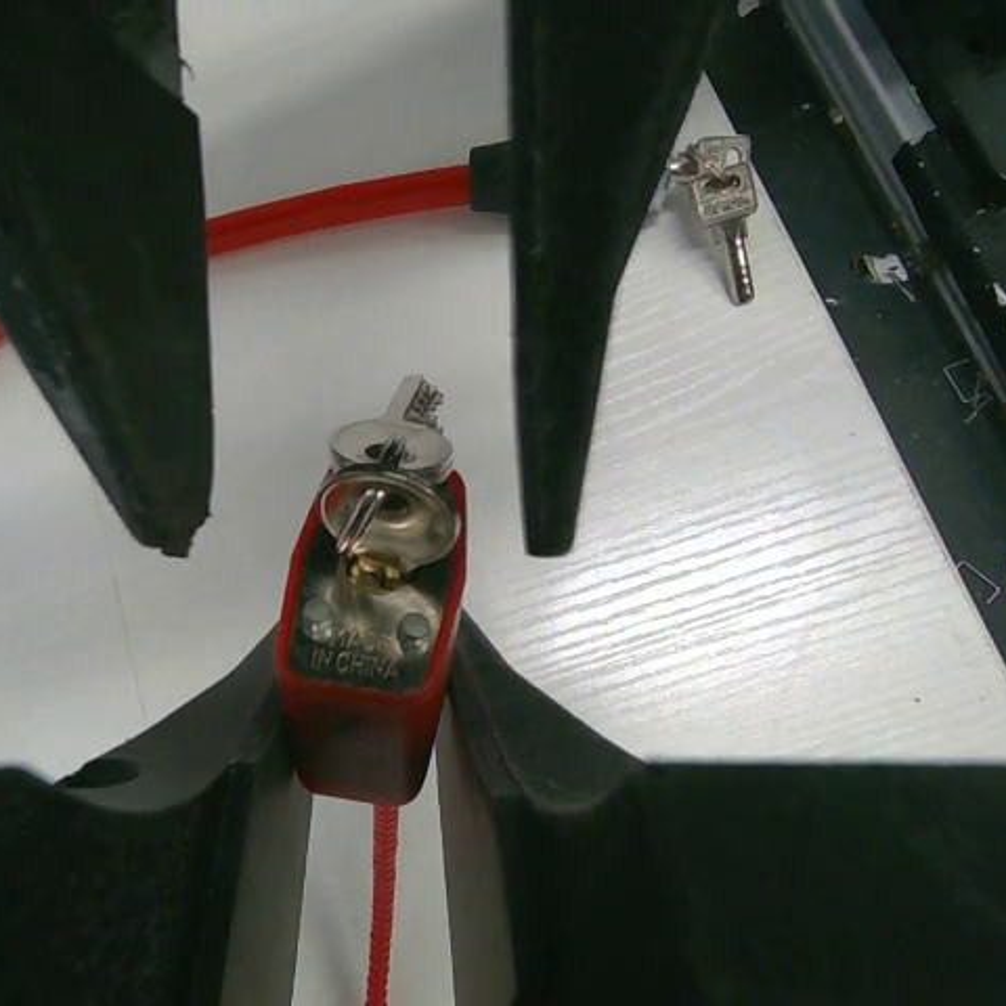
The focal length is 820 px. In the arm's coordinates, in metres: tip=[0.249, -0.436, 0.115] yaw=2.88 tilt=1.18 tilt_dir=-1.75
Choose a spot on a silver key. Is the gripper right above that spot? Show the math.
Silver key: at (392, 447)
Going straight down, the gripper lands at: (374, 616)
Error right in the picture ≈ 0.014 m
Error up in the picture ≈ 0.010 m
Picture right, in the arm's axes = (cos(yaw), sin(yaw)) = (cos(2.88), sin(2.88)) = (-0.966, 0.259)
Picture up, in the arm's axes = (-sin(yaw), cos(yaw)) = (-0.259, -0.966)
Move = error right × picture right + error up × picture up = 0.014 × (-0.966, 0.259) + 0.010 × (-0.259, -0.966) = (-0.016, -0.006) m
Goal = tip + move = (0.249, -0.436) + (-0.016, -0.006) = (0.233, -0.442) m
Distance to move = √((-0.016)² + (-0.006)²) = 0.017 m
Lined up (within 0.02 m)? 0.017 < 0.02, so yes
